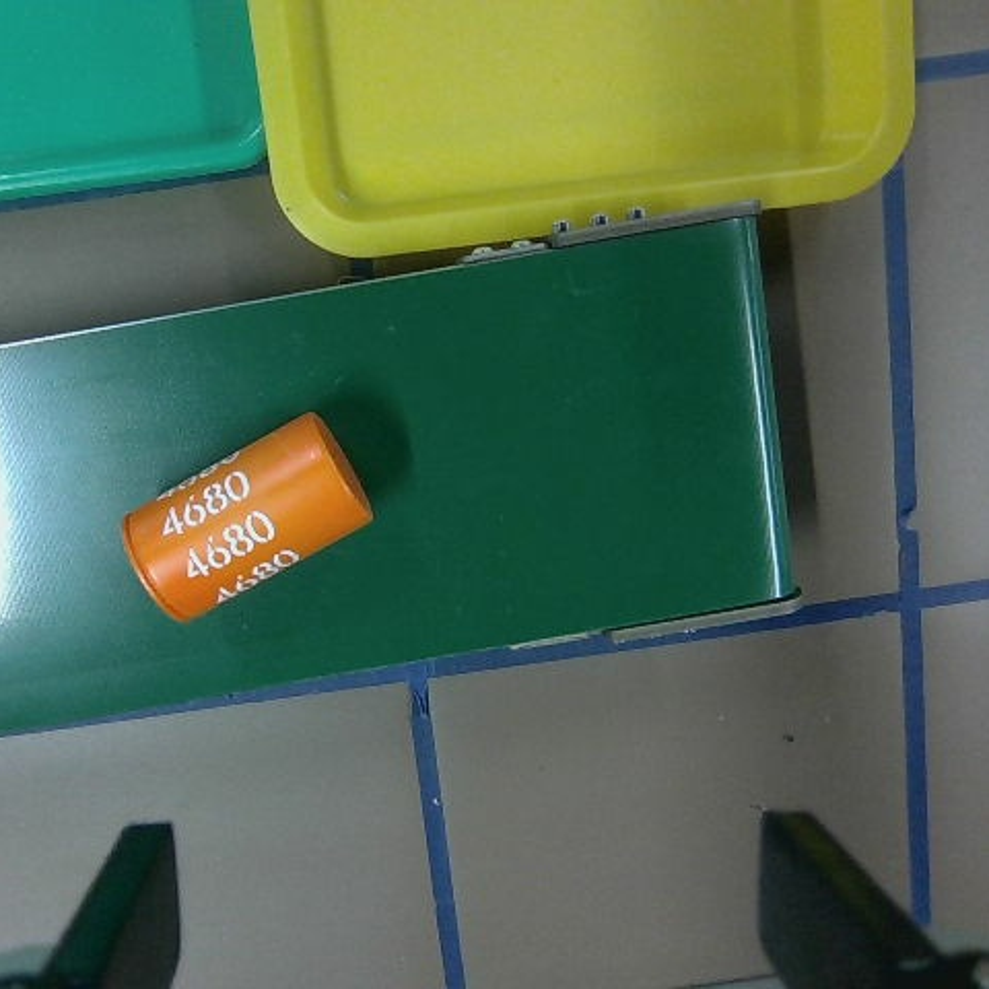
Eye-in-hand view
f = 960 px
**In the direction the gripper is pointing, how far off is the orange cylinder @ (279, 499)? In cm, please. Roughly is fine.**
19cm.

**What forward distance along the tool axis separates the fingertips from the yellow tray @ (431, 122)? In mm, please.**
278mm.

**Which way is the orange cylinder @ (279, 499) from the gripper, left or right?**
Left.

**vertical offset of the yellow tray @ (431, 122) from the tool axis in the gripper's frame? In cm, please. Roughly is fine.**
19cm up.

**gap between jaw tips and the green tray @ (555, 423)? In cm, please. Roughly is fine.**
23cm.

